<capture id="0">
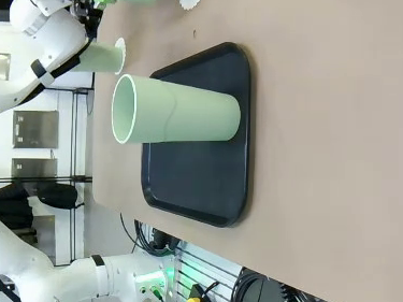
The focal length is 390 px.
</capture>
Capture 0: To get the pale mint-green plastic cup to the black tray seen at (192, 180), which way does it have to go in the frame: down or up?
Down.
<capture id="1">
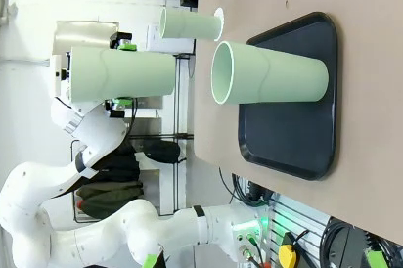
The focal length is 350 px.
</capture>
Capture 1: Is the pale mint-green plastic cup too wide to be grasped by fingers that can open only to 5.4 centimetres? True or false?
True.
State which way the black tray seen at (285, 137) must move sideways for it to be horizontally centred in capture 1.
Left.
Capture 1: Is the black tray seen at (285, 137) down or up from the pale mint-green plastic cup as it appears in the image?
Down.
